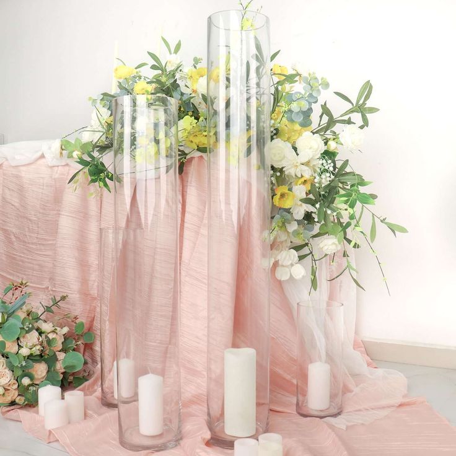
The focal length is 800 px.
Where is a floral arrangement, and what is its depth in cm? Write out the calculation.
Position in the image: (295, 155)
Edge pixels: (101, 93), (406, 230)
Apparent size = sqrt((406 - 101)^2 + (230 - 93)^2) = 334 px
True size ≈ 91.0 cm
Distance from the camera = focal length * true size / apparent size = 800 * 91.0 / 334 = 218.0 cm
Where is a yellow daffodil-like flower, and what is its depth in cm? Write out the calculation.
Position in the image: (291, 131)
Edge pixels: (279, 131), (311, 129)
Apparent size = sqrt((311 - 279)^2 + (131 - 129)^2) = 32 px
True size ≈ 8.7 cm
Distance from the camera = focal length * true size / apparent size = 800 * 8.7 / 32 = 217.5 cm
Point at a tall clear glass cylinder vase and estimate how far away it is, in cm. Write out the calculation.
Position in the image: (238, 224)
Edge pixels: (232, 447), (241, 13)
Apparent size = sqrt((241 - 232)^2 + (447 - 13)^2) = 434 px
True size ≈ 103.3 cm
Distance from the camera = focal length * true size / apparent size = 800 * 103.3 / 434 = 190.4 cm
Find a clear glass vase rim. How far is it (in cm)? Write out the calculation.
Position in the image: (150, 101)
Edge pixels: (116, 96), (176, 100)
Apparent size = sqrt((176 - 116)^2 + (100 - 96)^2) = 60 px
True size ≈ 14.4 cm
Distance from the camera = focal length * true size / apparent size = 800 * 14.4 / 60 = 192.0 cm
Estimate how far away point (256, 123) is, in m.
1.891
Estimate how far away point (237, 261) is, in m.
1.943
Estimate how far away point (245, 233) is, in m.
1.915
